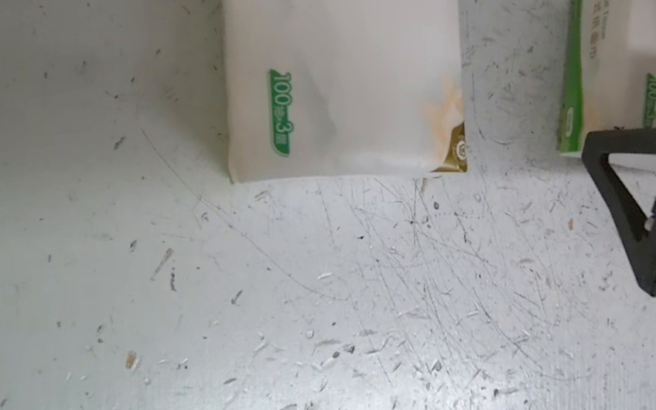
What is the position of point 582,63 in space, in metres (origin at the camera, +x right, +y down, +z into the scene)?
(0.135, -0.070, 0.251)

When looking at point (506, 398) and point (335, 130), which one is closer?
point (335, 130)

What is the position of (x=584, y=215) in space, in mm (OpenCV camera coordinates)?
(149, 6, 275)

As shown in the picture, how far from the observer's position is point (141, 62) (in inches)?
9.07

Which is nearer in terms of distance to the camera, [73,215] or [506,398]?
[73,215]

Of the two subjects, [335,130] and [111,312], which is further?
[111,312]

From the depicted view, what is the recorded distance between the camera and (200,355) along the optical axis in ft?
0.781

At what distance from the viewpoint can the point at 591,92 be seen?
0.242 meters

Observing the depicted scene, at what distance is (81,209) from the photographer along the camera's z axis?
0.228 meters

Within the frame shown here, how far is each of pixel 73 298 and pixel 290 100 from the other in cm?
11.5

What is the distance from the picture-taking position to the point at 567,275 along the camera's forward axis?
0.273 m

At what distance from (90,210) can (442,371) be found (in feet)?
0.556

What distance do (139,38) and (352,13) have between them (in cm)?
9.2

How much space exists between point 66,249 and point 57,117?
47mm

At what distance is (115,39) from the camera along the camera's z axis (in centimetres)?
22.8

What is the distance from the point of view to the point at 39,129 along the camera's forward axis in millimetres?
225

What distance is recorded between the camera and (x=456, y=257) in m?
0.259
